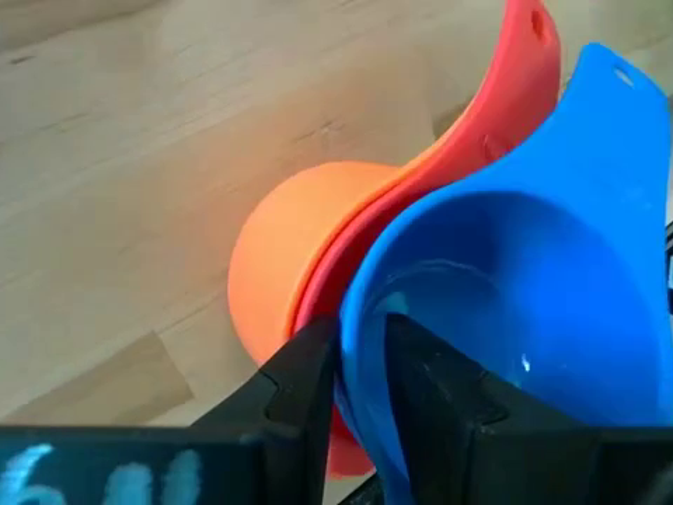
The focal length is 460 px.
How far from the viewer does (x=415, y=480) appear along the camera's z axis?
83 mm

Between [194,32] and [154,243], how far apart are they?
61mm

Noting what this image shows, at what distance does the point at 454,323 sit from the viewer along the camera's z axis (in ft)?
0.441

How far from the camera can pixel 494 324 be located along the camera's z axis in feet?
0.447

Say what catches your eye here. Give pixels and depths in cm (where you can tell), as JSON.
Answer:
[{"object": "red cup", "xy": [488, 112]}, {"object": "blue cup", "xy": [530, 282], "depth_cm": 13.2}]

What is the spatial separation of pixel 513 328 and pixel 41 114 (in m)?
0.141

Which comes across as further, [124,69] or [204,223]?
[204,223]

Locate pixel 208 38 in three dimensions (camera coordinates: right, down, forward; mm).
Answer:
(-36, -60, 127)

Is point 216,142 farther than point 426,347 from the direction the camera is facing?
Yes

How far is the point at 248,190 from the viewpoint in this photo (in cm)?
14.6

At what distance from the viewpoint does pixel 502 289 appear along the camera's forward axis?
137 mm

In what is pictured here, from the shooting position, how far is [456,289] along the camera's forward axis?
5.34 inches

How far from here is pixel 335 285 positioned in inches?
4.18

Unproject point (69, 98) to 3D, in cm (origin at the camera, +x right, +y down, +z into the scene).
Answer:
(-6.8, -3.9, 11.3)

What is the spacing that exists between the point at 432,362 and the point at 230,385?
107mm

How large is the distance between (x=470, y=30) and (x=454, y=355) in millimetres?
144

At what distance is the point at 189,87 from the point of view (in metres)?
0.128
